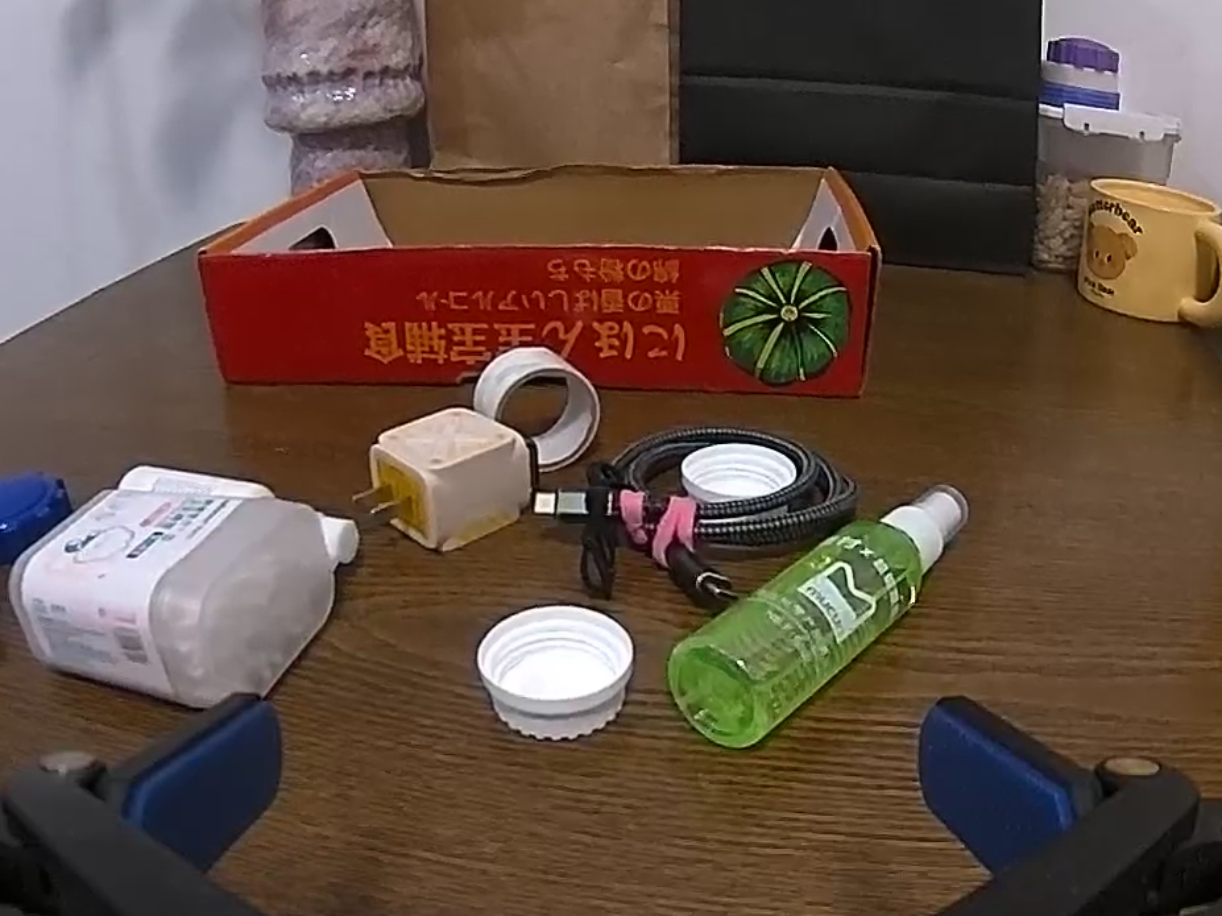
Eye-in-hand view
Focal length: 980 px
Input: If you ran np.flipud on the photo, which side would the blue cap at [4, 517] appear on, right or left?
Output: left
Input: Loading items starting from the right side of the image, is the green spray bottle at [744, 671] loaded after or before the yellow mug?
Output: after
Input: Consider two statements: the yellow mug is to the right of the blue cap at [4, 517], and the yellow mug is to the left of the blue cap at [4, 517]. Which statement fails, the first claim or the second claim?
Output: the second claim
